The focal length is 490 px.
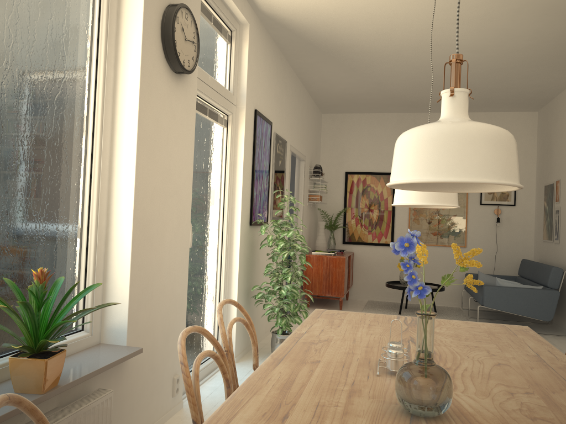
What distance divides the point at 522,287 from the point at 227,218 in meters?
3.66

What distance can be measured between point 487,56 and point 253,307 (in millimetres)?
3393

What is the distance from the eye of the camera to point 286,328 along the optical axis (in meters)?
4.02

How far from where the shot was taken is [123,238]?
2.35 meters

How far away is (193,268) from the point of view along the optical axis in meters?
3.35

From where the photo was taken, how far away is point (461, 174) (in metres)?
0.77

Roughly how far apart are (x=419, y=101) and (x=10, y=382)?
20.3 feet

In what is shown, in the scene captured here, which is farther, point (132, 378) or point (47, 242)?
point (132, 378)

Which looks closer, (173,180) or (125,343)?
(125,343)

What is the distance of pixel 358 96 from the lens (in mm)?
6673

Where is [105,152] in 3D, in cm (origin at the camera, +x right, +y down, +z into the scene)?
(-85, -27, 234)

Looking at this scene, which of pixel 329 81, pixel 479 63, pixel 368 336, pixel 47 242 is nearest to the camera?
pixel 368 336

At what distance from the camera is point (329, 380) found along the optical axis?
1.22 m

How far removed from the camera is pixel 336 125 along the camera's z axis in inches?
306

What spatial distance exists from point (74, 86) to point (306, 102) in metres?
4.60

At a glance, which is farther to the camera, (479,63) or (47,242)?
(479,63)

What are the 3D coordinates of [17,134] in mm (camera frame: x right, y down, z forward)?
(-999, -279, 1843)

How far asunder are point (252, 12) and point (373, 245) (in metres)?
4.47

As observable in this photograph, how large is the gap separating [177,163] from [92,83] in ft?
2.19

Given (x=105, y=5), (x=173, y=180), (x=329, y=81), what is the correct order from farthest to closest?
(x=329, y=81), (x=173, y=180), (x=105, y=5)

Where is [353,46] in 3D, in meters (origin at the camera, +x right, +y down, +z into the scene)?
(0.69, -1.59, 4.82)

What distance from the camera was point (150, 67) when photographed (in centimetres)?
245

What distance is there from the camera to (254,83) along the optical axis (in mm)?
4183
